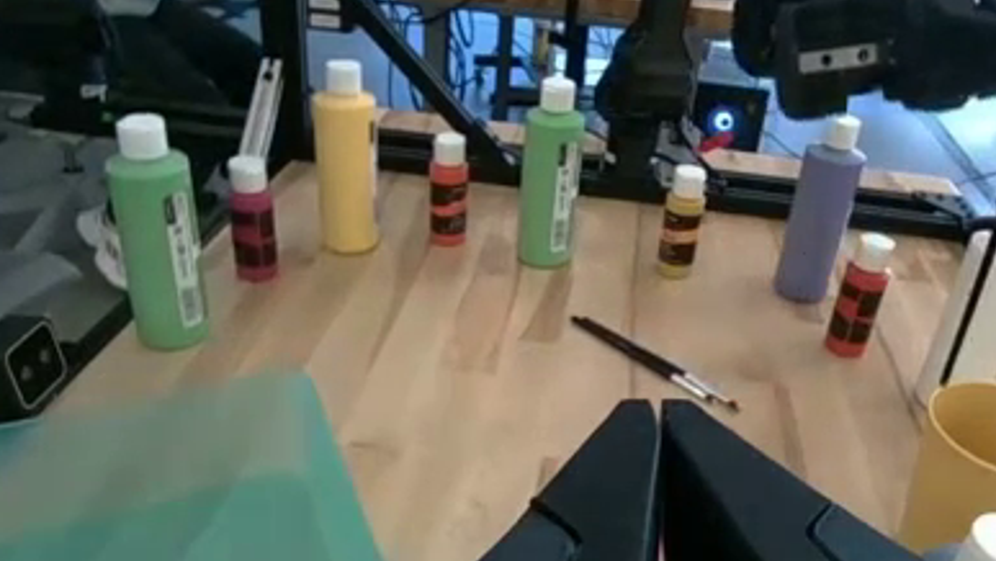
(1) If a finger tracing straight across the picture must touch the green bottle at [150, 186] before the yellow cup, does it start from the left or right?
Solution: left
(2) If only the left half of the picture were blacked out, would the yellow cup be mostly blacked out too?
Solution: no
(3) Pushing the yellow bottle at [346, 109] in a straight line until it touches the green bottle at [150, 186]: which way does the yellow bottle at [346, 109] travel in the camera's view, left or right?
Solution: left
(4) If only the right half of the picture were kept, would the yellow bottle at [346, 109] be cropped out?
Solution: yes
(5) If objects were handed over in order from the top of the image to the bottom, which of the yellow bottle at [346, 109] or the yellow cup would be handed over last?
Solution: the yellow cup
